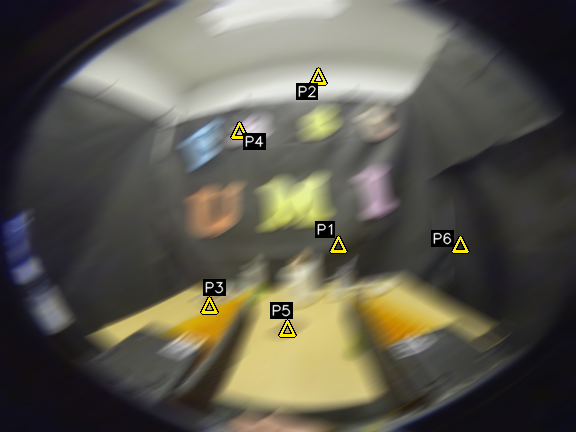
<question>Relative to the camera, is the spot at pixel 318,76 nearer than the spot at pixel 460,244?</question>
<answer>no</answer>
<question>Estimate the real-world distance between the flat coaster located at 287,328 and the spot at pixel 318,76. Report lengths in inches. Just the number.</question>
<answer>76.8</answer>
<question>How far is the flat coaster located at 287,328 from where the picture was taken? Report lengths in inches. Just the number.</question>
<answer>20.2</answer>
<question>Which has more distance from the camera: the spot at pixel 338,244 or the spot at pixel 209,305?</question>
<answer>spot at pixel 338,244</answer>
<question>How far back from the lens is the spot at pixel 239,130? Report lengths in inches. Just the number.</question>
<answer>45.0</answer>
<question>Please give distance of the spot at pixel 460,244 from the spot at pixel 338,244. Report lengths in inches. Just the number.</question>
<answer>28.9</answer>
